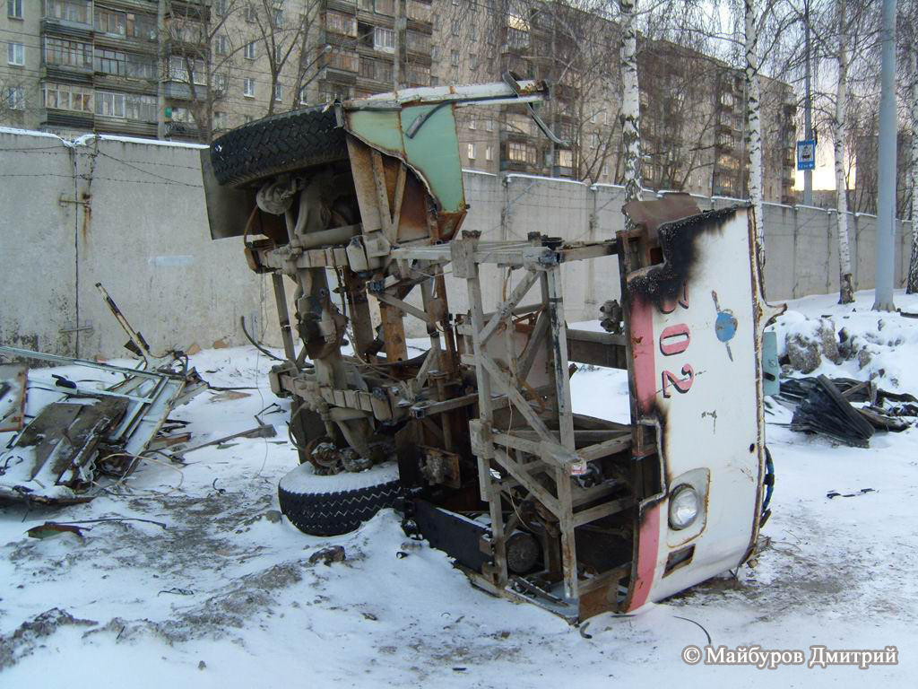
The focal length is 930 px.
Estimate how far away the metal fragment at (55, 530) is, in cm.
537.0
